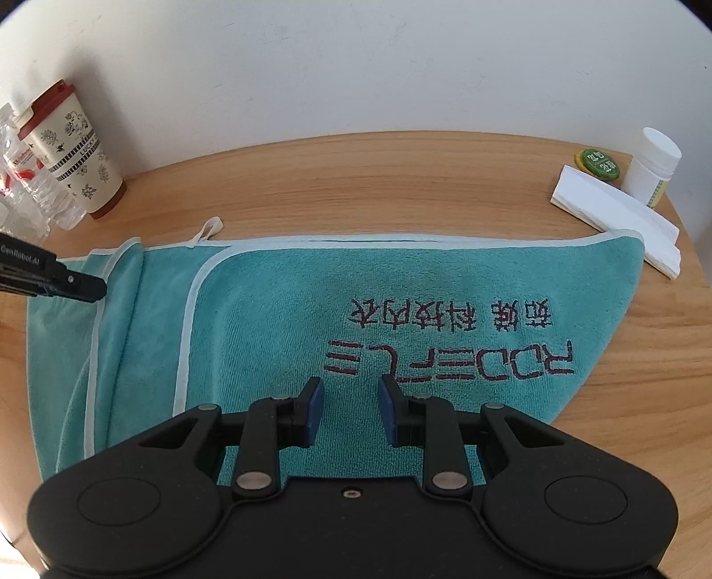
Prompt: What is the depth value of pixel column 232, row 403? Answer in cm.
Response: 17.2 cm

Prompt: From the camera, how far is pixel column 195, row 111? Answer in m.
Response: 0.276 m

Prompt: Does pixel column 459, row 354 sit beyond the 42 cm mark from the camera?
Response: No

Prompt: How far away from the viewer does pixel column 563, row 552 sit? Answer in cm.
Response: 3.4 cm

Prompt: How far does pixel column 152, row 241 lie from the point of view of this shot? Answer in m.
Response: 0.272 m

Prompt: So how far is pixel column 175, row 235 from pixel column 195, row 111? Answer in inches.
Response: 5.5 in

